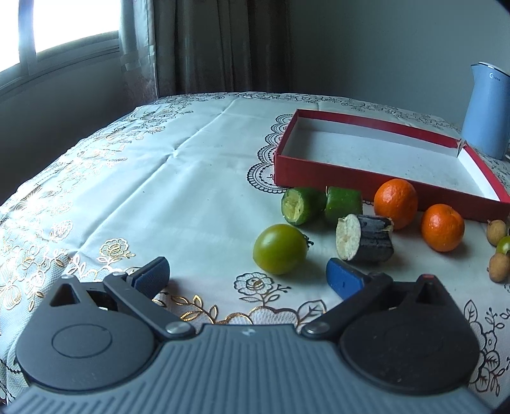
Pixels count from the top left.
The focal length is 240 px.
In reality, the green tomato at pixel x=280, y=247 is 1.4 inches wide.
In camera coordinates, the green tomato at pixel x=280, y=247 has a depth of 5.7 inches.
The distance separating the green tomato at pixel x=280, y=247 and the red box at pixel x=321, y=144 is roughly 9.0 inches.
